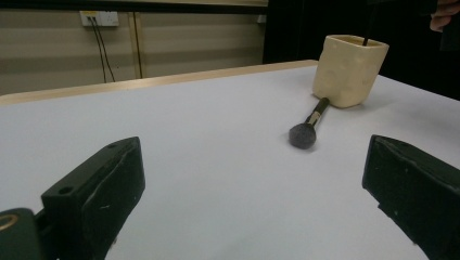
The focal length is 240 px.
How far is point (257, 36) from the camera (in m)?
1.841
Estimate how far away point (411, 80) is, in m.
0.906
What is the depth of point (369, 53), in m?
0.358
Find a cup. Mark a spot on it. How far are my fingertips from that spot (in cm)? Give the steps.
Where the fingertips would meet: pixel (250, 145), depth ≈ 11.4 cm
Cup: pixel (350, 69), depth ≈ 37.4 cm
Forward = object depth - fingertip depth = 37.4 - 11.4 = 26.0 cm
Right of the fingertips ≈ 18.3 cm
Down from the fingertips ≈ -10.4 cm
Straight-line distance = sqrt(forward^2 + right^2 + down^2) = sqrt(26.0^2 + 18.3^2 + (-10.4)^2) = 33.5 cm
